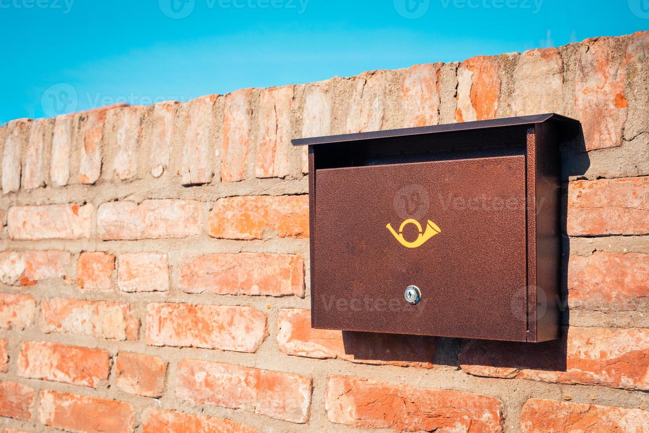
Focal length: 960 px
Question: Estimate how far from the lens the mailbox canopy roof at (439, 128) is. Give it in feet.
Answer: 4.3 ft

Question: In this picture, how far from the camera is the mailbox side panel at (546, 235), in feet?
Answer: 4.3 ft

Question: Please give distance of the brown metal mailbox at (439, 229) from the mailbox canopy roof at (439, 128). Give it in feet.
Answer: 0.5 ft

Question: Could you work out the distance between pixel (484, 257) and the weathered brick at (351, 343), in feet?
Answer: 1.0 ft

Question: Find the distance between the mailbox side panel at (546, 235) and pixel (180, 167). Give it in feet.
Answer: 2.2 ft

Question: Give me the depth of the weathered brick at (351, 343). Give it in feet.
Answer: 4.9 ft

Question: distance from camera to the brown metal mailbox at (439, 229), in feet?
Answer: 4.3 ft

